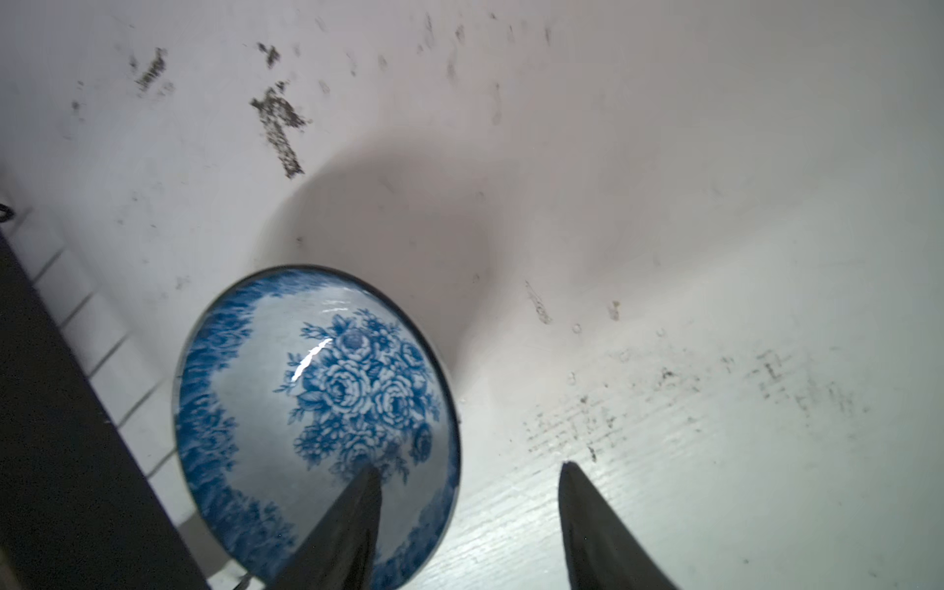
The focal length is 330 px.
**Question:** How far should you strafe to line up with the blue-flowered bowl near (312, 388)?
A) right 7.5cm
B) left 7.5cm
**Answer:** B

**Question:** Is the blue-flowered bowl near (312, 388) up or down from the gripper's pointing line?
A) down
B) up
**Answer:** A

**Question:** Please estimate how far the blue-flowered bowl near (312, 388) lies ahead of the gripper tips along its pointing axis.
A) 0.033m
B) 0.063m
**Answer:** B

